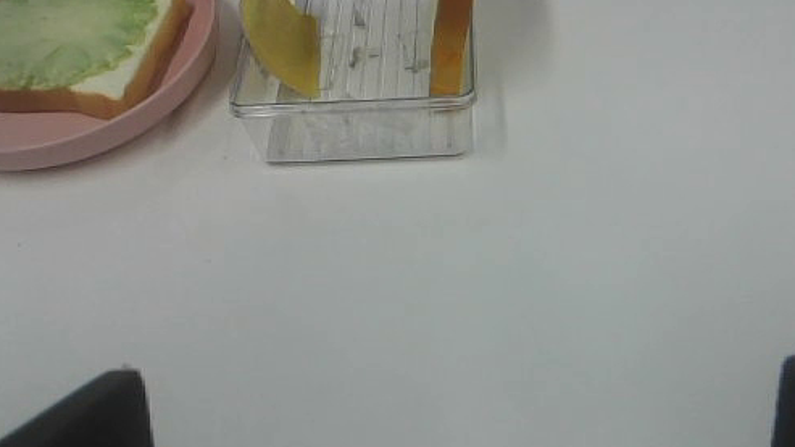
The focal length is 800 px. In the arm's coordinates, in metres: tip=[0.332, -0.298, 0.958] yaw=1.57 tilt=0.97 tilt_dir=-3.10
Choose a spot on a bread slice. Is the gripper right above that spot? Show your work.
Bread slice: at (104, 94)
Spot straight below the gripper: below the picture
Gap right in the picture: about -0.211 m
Gap up in the picture: about 0.285 m
Picture right, in the arm's axes = (cos(yaw), sin(yaw)) = (cos(1.57), sin(1.57)) = (0.001, 1.000)
Picture up, in the arm's axes = (-sin(yaw), cos(yaw)) = (-1.000, 0.001)
Move = gap right * picture right + gap up * picture up = -0.211 * (0.001, 1.000) + 0.285 * (-1.000, 0.001) = (-0.285, -0.211) m
New position = tip + move = (0.332, -0.298) + (-0.285, -0.211) = (0.047, -0.509) m
Length of the move = sqrt((-0.285)^2 + (-0.211)^2) = 0.355 m
Lined up (within 0.02 m)? 0.355 >= 0.02, so no
